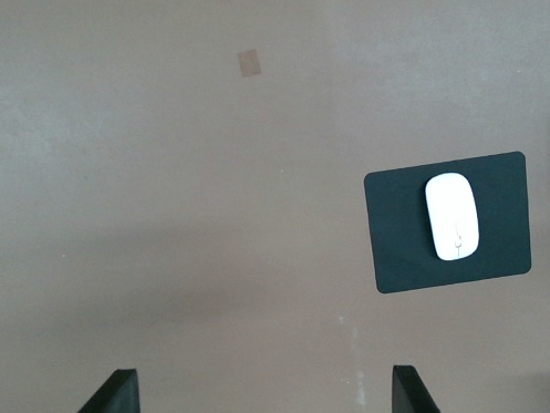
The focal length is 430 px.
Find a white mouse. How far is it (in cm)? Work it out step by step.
Location: (449, 194)
Endpoints: (446, 174), (460, 258)
Apparent size = √((460 - 446)² + (258 - 174)²) = 85 px
Physical size ≈ 10.9 cm
Distance = focal length × physical size / apparent size = 430 × 10.9 / 85 = 55.1 cm
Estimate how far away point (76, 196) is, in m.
0.55
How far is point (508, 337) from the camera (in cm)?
58.3
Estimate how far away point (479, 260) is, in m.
0.56
